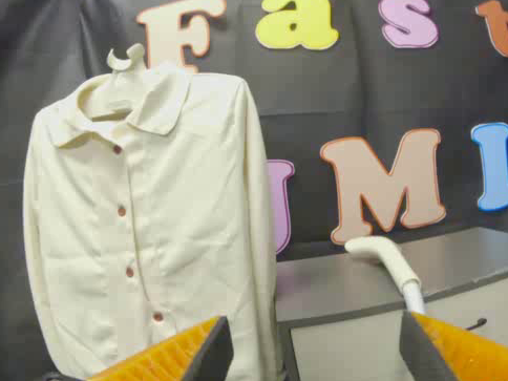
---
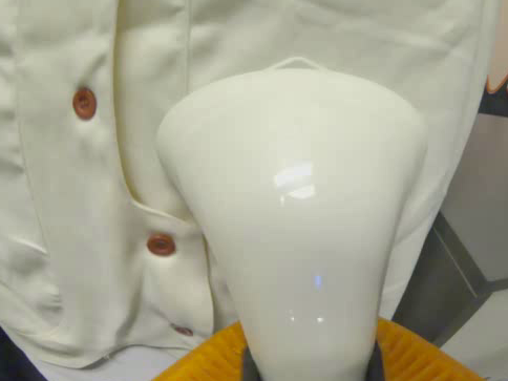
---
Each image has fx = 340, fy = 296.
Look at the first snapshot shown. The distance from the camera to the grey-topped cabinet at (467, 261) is 0.505 meters.
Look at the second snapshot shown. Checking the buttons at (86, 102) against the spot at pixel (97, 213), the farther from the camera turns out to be the spot at pixel (97, 213).
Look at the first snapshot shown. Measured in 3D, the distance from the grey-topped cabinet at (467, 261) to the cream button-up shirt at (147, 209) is 0.533 meters.
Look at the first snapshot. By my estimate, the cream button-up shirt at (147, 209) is 0.475 meters from the camera.
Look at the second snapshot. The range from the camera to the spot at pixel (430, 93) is 0.132 meters.
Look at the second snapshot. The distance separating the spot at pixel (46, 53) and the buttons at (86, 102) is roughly 0.038 meters.
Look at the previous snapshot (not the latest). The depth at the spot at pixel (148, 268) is 0.467 meters.
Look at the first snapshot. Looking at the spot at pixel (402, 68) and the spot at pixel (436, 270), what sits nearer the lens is the spot at pixel (436, 270).
